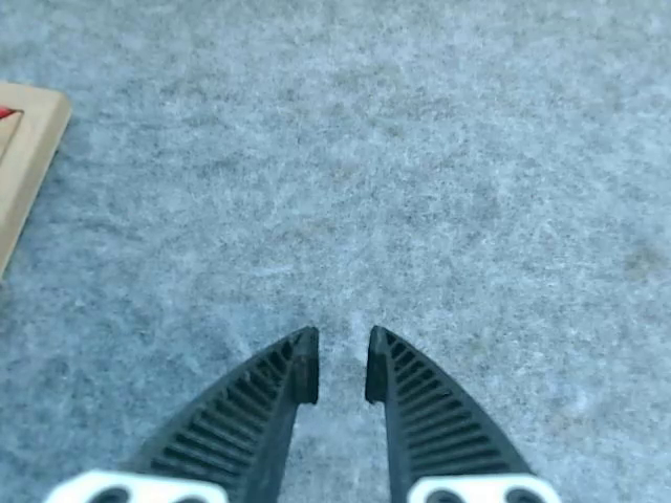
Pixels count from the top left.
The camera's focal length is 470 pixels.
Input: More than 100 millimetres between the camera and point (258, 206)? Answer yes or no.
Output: yes
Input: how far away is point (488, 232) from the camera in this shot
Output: 17.0 centimetres
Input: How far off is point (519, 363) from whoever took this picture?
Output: 15.6 centimetres
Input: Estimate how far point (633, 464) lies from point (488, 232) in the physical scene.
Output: 8.6 centimetres
